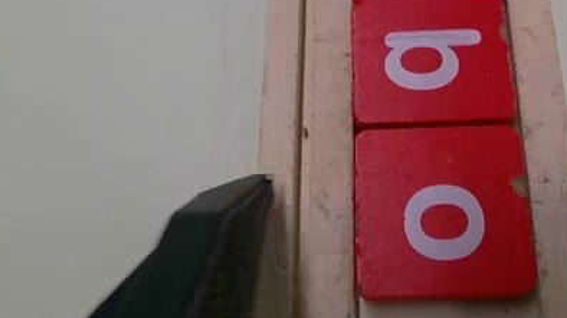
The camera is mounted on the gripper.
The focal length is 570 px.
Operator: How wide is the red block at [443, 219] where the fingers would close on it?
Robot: 1.1 inches
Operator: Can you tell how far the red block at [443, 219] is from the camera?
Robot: 3.7 inches
